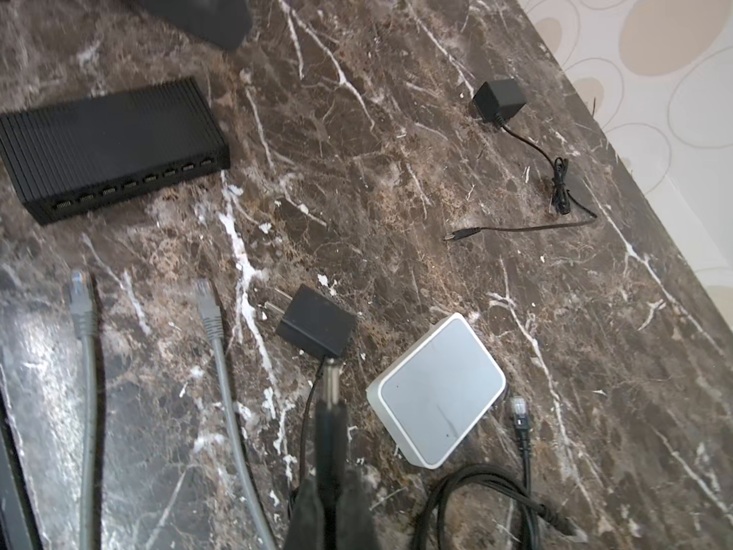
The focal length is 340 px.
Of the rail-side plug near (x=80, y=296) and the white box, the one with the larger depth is the white box.
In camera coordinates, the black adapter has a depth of 254 mm.
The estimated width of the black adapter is 52 mm.
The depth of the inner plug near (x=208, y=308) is 240 mm.
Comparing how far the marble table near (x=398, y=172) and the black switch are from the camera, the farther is the marble table.
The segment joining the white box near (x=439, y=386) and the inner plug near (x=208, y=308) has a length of 180 mm.
